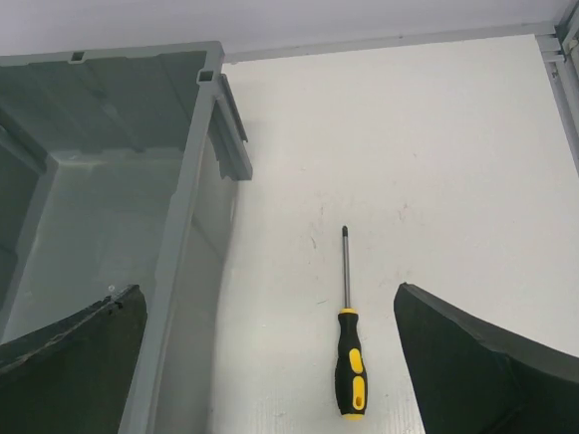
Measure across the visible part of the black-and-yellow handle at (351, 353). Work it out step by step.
Physical size: about 10.2 cm
Opposite edges: (351, 309), (351, 419)
Size in pixels = 419 - 309 = 110 px
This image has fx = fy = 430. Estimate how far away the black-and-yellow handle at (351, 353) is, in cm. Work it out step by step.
Depth = focal length * physical size / size in pixels = 430 * 10.2 / 110 = 39.9 cm
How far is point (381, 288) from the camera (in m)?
0.45
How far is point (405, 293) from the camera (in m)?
0.14
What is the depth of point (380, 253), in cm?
46.5
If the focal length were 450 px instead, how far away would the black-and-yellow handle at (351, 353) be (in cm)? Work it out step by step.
Depth = focal length * physical size / size in pixels = 450 * 10.2 / 110 = 41.7 cm
